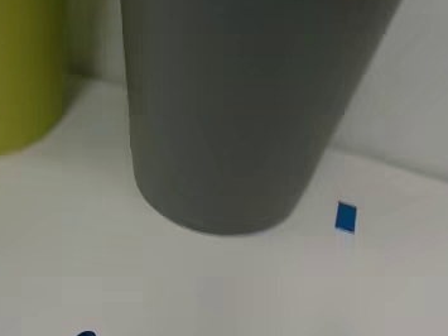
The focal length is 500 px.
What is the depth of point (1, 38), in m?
0.345
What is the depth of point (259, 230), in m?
0.428
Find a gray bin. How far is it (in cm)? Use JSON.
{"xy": [242, 32], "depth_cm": 27.4}
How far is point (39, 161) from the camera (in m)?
0.427
